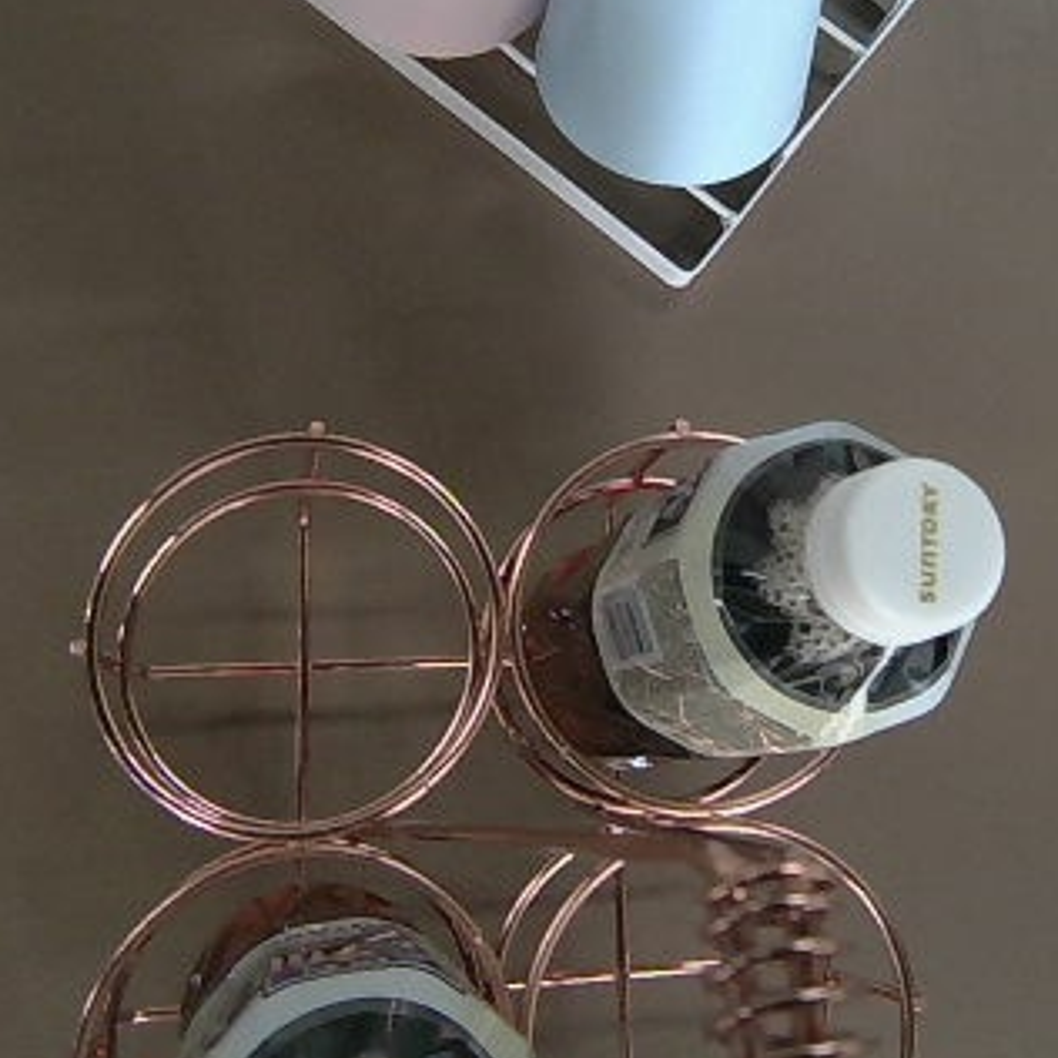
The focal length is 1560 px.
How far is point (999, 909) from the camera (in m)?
0.487
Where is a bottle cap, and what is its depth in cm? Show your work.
Location: (905, 544)
Endpoints: (812, 582), (1000, 520)
Size in pixels = sqrt((1000 - 812)^2 + (582 - 520)^2) = 198 px
Actual size ≈ 3.7 cm
Distance = focal length * actual size / size in pixels = 1560 * 3.7 / 198 = 29.2 cm
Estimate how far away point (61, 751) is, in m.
0.435
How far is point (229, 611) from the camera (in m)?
0.453
